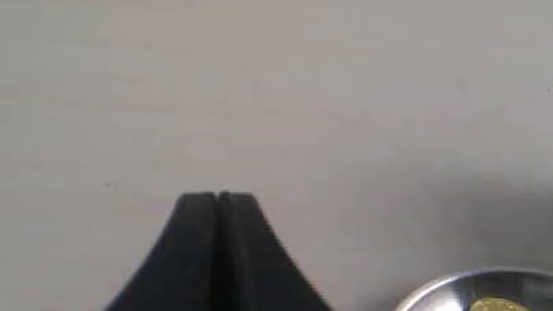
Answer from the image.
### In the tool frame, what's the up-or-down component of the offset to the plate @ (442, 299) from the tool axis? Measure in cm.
down 14.8 cm

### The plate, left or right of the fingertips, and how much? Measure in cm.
right 10.7 cm

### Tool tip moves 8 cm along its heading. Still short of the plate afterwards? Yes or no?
yes

